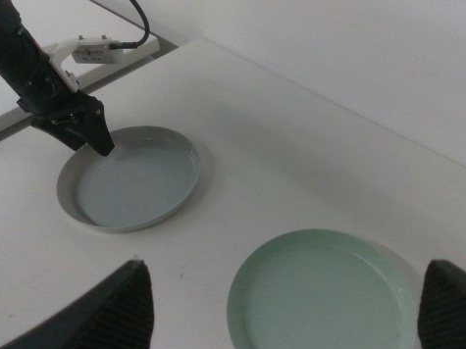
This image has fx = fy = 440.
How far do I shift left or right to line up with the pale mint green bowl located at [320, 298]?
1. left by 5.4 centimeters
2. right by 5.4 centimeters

2.

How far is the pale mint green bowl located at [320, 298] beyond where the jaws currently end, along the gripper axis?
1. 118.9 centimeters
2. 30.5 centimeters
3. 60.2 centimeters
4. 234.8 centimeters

2.

